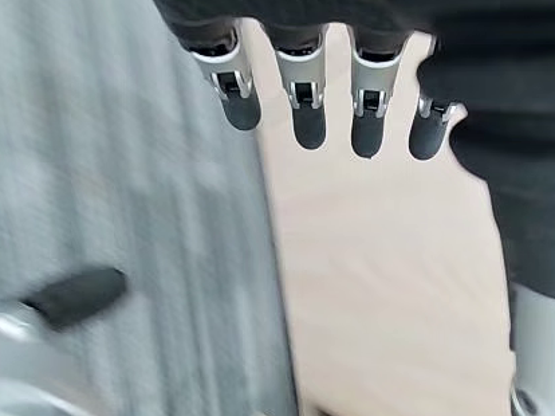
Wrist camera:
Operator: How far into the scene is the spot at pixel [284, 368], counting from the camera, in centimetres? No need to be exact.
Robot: 71 cm
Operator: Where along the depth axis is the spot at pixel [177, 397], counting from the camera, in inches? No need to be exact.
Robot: 25 in
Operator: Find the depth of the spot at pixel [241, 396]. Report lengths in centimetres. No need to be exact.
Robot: 67 cm
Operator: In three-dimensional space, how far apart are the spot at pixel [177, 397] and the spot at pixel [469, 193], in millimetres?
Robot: 517 mm
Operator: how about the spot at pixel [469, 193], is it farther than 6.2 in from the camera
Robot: yes
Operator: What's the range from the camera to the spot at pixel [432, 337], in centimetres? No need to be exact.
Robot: 40 cm
